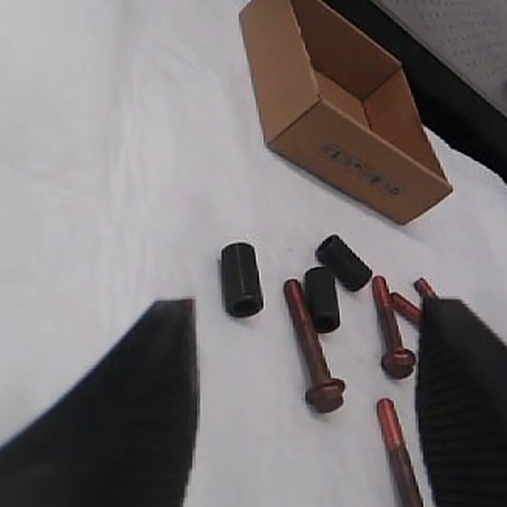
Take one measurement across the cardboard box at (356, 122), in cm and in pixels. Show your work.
Real size ≈ 18.7 cm
Edges: (243, 34), (448, 193)
Size in pixels = sqrt((448 - 243)^2 + (193 - 34)^2) = 259 px
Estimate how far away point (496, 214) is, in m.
0.75
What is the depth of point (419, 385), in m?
0.12
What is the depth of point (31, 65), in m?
0.36
